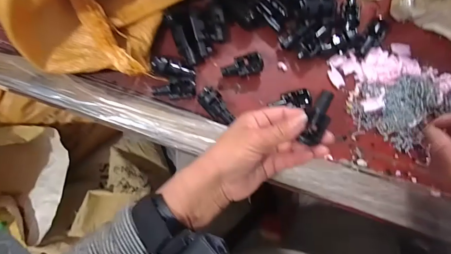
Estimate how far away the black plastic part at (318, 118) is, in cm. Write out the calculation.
Endpoints: (323, 90), (310, 146)
Actual span ≈ 5.4 cm
Span in pixels = √((323 - 310)² + (146 - 90)²) = 57 px
Focal length ≈ 270 px
Depth = focal length · actual span / span in pixels = 270 · 5.4 / 57 = 25.6 cm
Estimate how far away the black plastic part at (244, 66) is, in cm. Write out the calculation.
Endpoints: (220, 71), (263, 61)
Actual span ≈ 5.7 cm
Span in pixels = √((263 - 220)² + (71 - 61)²) = 44 px
Depth = focal length · actual span / span in pixels = 270 · 5.7 / 44 = 35.0 cm
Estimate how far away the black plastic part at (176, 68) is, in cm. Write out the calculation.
Endpoints: (151, 64), (196, 75)
Actual span ≈ 5.8 cm
Span in pixels = √((196 - 151)² + (75 - 64)²) = 46 px
Depth = focal length · actual span / span in pixels = 270 · 5.8 / 46 = 34.0 cm
